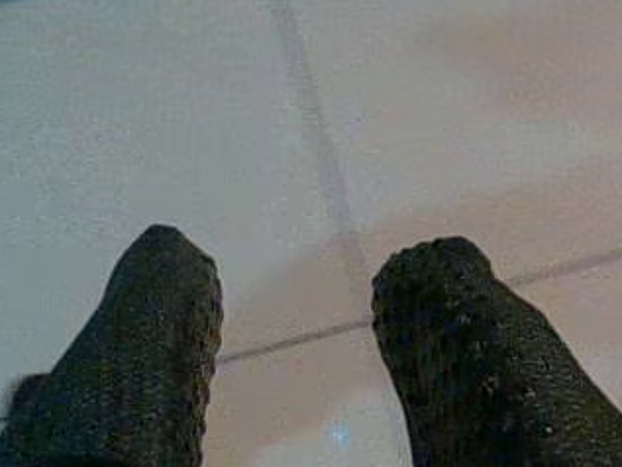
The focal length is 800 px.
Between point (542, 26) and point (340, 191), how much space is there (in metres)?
0.213

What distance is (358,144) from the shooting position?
654 mm

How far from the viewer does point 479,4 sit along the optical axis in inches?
26.08

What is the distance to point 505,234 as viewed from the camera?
626mm

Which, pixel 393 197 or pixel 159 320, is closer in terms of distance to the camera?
pixel 159 320

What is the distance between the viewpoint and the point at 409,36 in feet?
2.180

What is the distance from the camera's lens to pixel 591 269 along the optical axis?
612 millimetres

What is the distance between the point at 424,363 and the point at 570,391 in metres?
0.020

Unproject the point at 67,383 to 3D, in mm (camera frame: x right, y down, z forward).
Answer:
(-21, 13, 67)

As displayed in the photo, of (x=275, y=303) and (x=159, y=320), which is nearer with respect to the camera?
(x=159, y=320)

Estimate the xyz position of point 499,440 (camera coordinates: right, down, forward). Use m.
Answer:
(0.016, 0.018, 0.069)

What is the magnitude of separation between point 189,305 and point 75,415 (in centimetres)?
2.1

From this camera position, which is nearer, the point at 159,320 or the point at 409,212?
the point at 159,320

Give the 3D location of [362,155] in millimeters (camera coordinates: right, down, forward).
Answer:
(41, -64, 652)

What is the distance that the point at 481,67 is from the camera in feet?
2.142

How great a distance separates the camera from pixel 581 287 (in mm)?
610

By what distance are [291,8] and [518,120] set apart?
21.5 cm

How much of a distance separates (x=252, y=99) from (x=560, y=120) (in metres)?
0.251

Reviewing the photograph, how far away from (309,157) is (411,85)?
0.340 ft

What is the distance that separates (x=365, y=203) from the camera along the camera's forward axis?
645 millimetres

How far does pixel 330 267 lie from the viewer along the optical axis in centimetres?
63.8
